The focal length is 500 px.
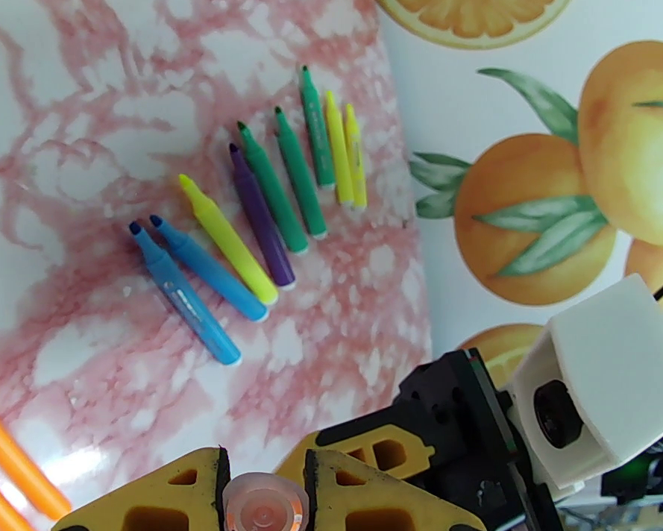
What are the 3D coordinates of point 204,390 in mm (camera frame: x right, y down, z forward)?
(-80, 82, 315)

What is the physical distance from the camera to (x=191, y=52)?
32.1 cm

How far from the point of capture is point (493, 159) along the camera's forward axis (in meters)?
0.74

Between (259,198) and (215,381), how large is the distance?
13.6 cm

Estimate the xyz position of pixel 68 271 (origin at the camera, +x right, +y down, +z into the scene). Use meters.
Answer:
(-0.130, 0.005, 0.228)

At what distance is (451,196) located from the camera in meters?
0.78

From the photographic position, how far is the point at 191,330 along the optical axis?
1.010ft

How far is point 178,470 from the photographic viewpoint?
0.08 metres

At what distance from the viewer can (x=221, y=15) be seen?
14.03 inches

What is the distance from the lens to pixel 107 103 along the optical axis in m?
0.25

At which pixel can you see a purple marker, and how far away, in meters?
[263,218], 0.372 meters

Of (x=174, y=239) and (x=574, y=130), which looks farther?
(x=574, y=130)

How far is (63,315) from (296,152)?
0.25m

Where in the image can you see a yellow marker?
(228, 244)

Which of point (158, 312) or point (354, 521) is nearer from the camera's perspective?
point (354, 521)

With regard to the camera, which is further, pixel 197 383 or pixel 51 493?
pixel 197 383

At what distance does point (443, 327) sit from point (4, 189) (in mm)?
735

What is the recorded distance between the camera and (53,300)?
0.22m

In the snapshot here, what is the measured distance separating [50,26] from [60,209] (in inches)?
3.99
